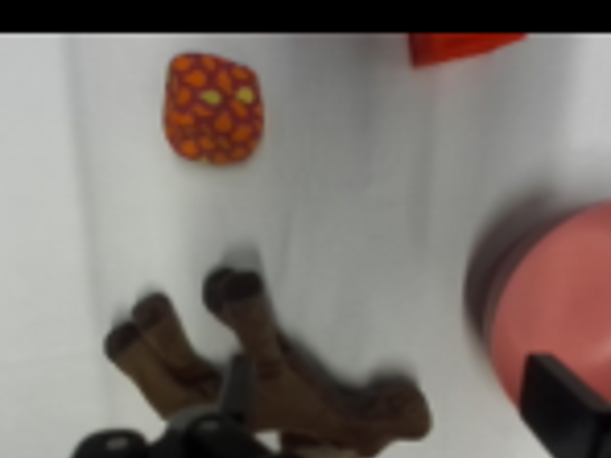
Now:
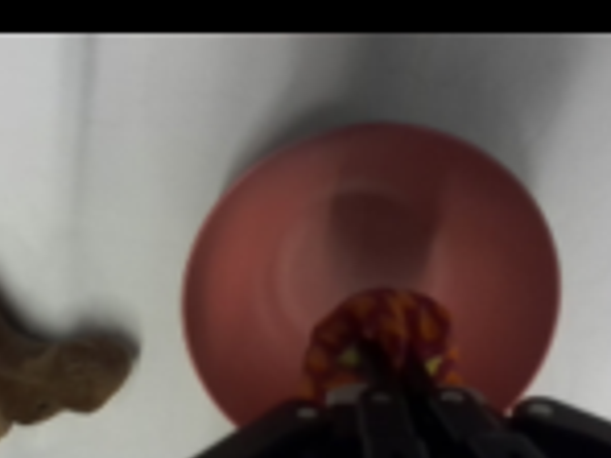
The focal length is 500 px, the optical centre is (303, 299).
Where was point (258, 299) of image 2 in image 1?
[510, 331]
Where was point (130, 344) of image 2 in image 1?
[413, 385]
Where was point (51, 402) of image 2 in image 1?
[389, 437]
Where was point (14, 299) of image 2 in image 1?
[326, 371]
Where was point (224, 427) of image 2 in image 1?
[486, 432]
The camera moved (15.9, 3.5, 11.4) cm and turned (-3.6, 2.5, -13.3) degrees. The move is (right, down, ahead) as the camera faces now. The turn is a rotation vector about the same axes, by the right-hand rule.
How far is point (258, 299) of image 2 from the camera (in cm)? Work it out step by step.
Match in image 1: (510, 331)
Lens distortion: small
With the camera's turn undone = (510, 331) rotated by (3.6, -2.5, 13.3) degrees = (475, 343)
Parallax in x = 475 - 258 = 217 px
Pixels from centre = 475 - 303 = 172 px
Depth = (focal length * move right - pixels from centre * move ahead) / parallax = (500 * 15.9 - 172 * 11.4) / 217 = (7950 - 1960.8) / 217 = 5989.2 / 217 = 27.6 cm
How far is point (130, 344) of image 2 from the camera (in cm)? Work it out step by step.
Match in image 1: (413, 385)
Lens distortion: small
With the camera's turn undone = (413, 385) rotated by (3.6, -2.5, 13.3) degrees = (371, 373)
Parallax in x = 371 - 130 = 241 px
Pixels from centre = 371 - 303 = 68 px
Depth = (focal length * move right - pixels from centre * move ahead) / parallax = (500 * 15.9 - 68 * 11.4) / 241 = (7950 - 775.2) / 241 = 7174.8 / 241 = 29.8 cm
